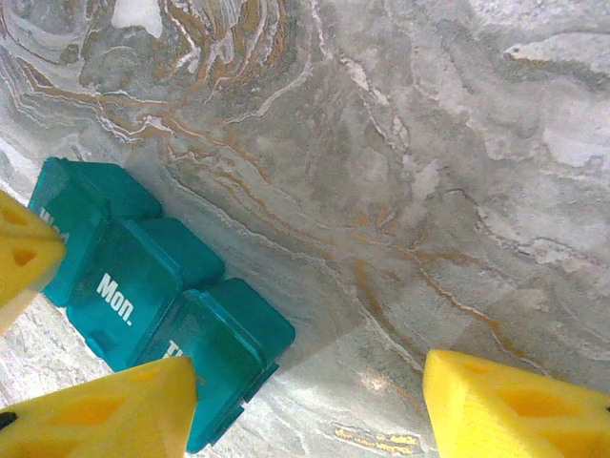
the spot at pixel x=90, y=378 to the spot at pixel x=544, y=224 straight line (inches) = 6.3
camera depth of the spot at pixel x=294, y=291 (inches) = 4.2
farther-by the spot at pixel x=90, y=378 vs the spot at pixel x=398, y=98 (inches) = 2.0
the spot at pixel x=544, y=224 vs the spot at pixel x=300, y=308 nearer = spot at pixel x=544, y=224
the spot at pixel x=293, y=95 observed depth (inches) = 4.0
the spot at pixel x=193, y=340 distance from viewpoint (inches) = 3.7
